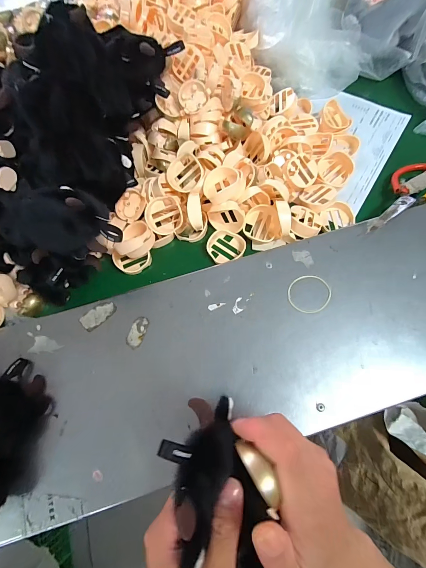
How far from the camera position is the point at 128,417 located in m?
0.344

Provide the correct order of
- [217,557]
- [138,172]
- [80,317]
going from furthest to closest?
[138,172] > [80,317] > [217,557]

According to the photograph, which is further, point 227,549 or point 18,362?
point 18,362

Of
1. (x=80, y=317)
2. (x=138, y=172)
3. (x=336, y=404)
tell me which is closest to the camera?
(x=336, y=404)

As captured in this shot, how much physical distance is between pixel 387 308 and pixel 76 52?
1.679ft

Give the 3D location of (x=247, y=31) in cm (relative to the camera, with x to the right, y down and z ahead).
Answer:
(7.1, -52.2, 59.5)

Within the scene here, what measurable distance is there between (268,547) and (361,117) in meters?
0.653

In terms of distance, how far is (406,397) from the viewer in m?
0.333

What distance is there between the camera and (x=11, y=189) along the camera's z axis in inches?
13.20

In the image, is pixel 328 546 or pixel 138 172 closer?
pixel 328 546

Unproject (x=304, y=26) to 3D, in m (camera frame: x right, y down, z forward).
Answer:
(0.164, -0.460, 0.515)

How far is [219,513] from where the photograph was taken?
202mm

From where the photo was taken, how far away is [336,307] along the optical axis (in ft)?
1.247

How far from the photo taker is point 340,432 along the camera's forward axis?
69.2cm

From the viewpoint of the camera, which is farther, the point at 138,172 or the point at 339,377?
the point at 138,172

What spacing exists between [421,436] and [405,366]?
367 mm

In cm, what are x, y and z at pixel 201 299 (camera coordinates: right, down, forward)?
(-1.6, 2.1, 39.5)

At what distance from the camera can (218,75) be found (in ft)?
1.613

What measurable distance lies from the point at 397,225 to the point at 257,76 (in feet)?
1.123

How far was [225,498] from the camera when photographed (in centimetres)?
20.6

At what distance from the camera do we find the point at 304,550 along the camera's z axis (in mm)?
190

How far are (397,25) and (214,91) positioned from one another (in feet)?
1.209

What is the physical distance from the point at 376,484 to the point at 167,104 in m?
0.798
